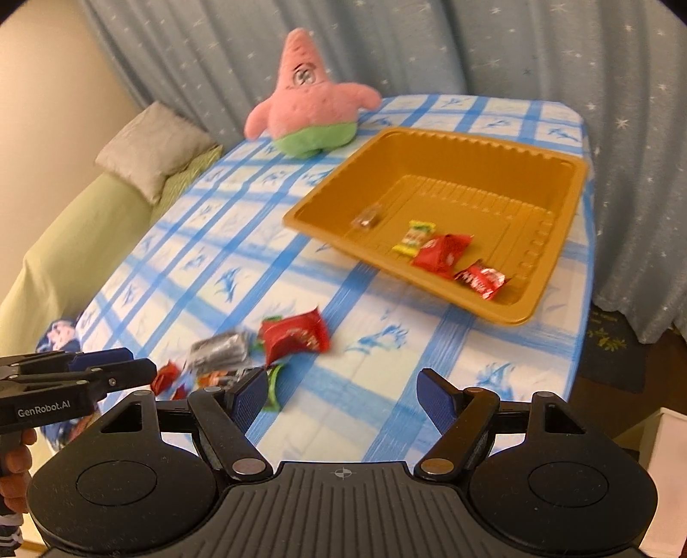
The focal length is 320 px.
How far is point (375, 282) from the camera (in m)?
0.332
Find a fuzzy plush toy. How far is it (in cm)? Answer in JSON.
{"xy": [308, 115], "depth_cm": 47.6}
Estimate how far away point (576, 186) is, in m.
0.224
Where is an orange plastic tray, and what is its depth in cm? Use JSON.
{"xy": [511, 194], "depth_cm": 32.2}
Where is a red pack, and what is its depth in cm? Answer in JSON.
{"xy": [437, 256], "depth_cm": 28.8}
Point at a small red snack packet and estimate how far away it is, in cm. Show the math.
Pixel: (304, 332)
Edge pixels: (263, 343), (326, 329)
Size in pixels = sqrt((326 - 263)**2 + (343 - 329)**2) = 65 px
Real size ~ 6.1 cm
Depth = focal length * real size / size in pixels = 320 * 6.1 / 65 = 30.0 cm
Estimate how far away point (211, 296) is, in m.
0.416
